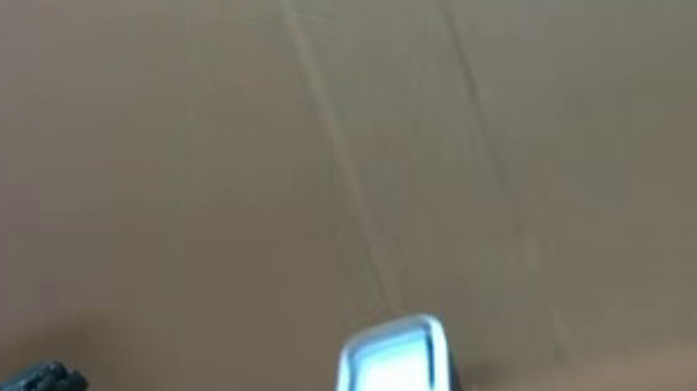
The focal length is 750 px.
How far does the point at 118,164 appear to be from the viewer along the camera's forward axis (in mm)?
808

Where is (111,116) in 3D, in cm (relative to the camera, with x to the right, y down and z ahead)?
(-23.3, -8.2, 79.4)

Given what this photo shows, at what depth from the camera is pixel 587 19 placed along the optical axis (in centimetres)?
56.2

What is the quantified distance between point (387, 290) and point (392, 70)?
20.9cm

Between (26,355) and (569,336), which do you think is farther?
(26,355)

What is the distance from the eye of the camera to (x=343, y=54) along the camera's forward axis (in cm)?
66.2

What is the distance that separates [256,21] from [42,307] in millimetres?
441

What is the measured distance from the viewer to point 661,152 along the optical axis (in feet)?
1.863

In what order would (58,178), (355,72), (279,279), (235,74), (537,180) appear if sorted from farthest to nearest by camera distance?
1. (58,178)
2. (279,279)
3. (235,74)
4. (355,72)
5. (537,180)

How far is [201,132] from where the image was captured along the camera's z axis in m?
0.753

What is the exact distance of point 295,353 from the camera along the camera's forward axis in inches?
30.71

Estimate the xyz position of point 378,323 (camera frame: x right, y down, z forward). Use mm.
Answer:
(32, 120, 729)

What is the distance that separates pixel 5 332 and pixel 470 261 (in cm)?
58.5

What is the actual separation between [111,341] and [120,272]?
8.7 cm

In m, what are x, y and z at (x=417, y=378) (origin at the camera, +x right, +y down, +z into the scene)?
(0.054, 0.136, 0.572)

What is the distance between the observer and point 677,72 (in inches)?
21.42

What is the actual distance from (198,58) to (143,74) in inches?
2.66

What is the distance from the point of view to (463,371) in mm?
702

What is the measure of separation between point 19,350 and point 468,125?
621 millimetres

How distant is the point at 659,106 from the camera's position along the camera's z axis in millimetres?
558

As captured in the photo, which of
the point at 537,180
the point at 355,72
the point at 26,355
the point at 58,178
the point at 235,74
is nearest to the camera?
the point at 537,180

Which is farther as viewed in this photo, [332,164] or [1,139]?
[1,139]

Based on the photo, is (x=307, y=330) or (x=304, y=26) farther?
(x=307, y=330)
